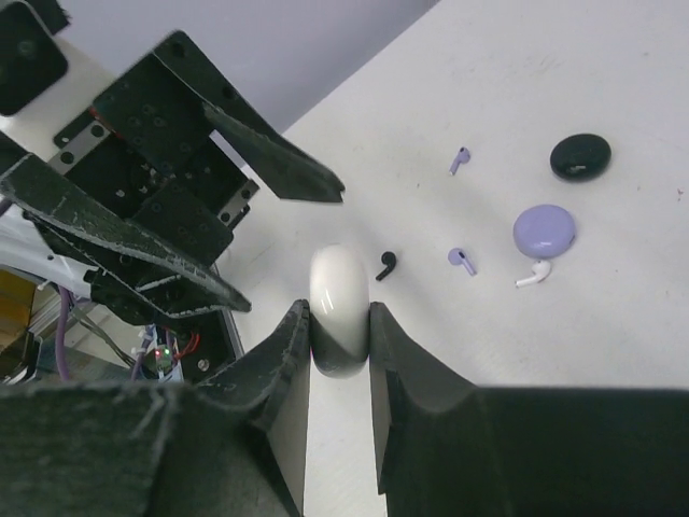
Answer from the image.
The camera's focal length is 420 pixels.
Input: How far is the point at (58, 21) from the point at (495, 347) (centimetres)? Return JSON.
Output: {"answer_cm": 34.8}
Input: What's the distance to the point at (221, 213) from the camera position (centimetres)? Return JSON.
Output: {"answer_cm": 25.2}
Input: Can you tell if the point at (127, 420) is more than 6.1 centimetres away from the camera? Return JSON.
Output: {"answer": false}
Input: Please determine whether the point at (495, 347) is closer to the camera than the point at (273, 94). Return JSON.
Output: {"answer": true}
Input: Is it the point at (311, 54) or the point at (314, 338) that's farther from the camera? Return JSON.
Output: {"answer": "point at (311, 54)"}
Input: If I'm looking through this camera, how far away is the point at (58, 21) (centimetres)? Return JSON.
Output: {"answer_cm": 19.5}
